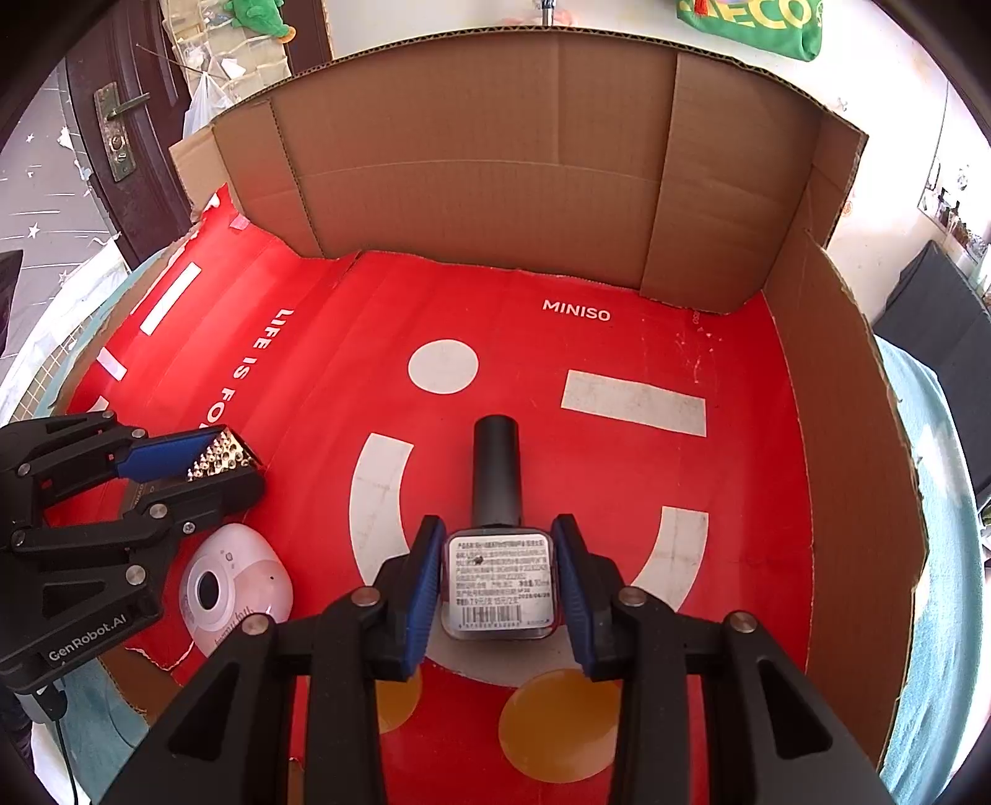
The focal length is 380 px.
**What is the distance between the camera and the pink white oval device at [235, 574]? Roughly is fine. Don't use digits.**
Nine centimetres

